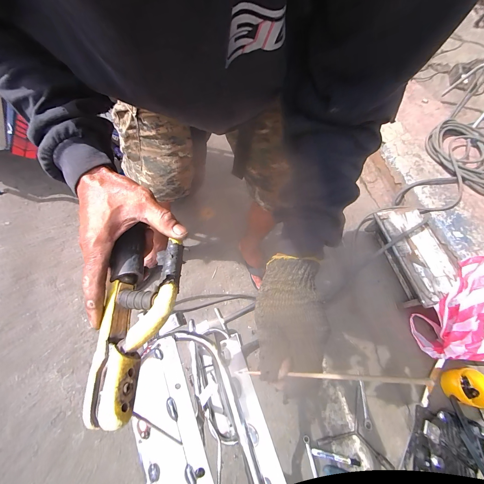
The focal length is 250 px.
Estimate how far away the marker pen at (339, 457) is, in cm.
74.1
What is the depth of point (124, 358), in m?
0.22
